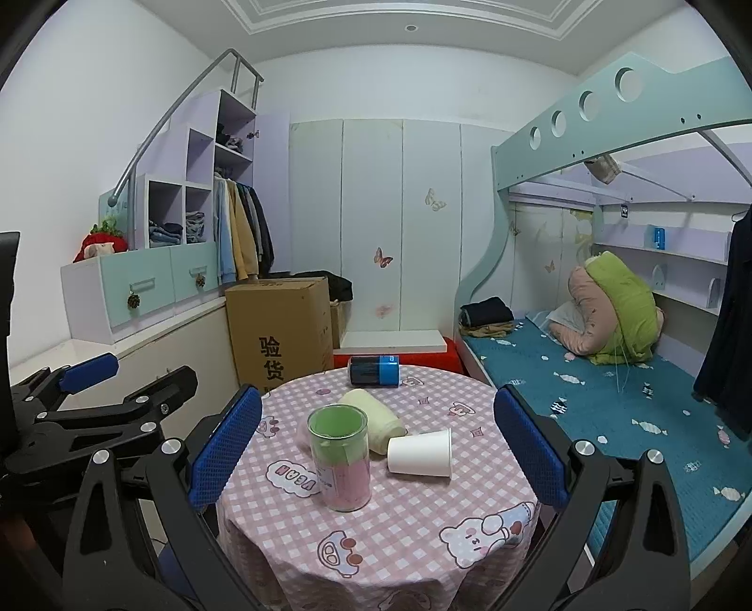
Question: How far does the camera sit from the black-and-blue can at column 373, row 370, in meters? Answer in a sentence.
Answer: In this image, the depth of the black-and-blue can at column 373, row 370 is roughly 0.613 m.

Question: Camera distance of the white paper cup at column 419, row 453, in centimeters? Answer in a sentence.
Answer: From where the picture was taken, the white paper cup at column 419, row 453 is about 34.1 cm away.

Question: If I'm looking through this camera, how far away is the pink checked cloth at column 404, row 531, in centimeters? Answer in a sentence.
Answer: In camera coordinates, the pink checked cloth at column 404, row 531 has a depth of 26.7 cm.

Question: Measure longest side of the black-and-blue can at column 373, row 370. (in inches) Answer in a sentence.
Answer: At its longest, the black-and-blue can at column 373, row 370 measures roughly 4.3 in.

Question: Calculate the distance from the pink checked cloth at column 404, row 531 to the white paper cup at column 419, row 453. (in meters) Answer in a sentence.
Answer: As the crow flies, the pink checked cloth at column 404, row 531 to the white paper cup at column 419, row 453 is 0.108 m.

